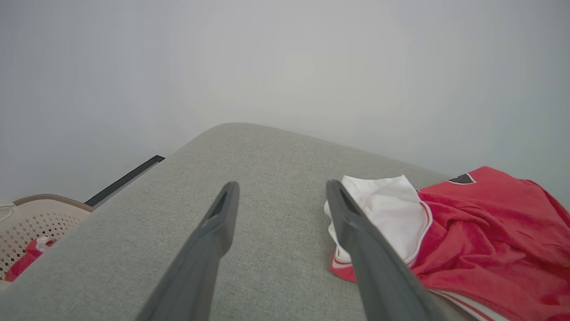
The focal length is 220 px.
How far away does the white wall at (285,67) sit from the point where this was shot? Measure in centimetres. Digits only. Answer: 54.8
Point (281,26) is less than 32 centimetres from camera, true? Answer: No
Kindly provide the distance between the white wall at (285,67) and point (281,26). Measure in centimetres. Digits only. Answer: 9.1
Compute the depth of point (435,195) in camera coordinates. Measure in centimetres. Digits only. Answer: 27.1
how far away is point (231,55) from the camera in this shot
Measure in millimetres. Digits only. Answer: 572
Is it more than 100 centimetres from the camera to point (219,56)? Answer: No
